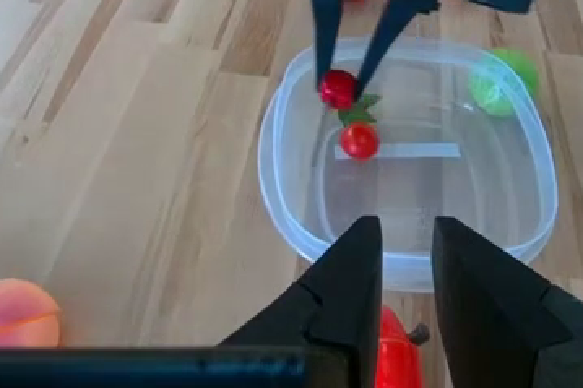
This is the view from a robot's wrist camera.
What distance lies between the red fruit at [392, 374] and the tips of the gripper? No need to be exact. The red fruit at [392, 374] is 16 centimetres away.
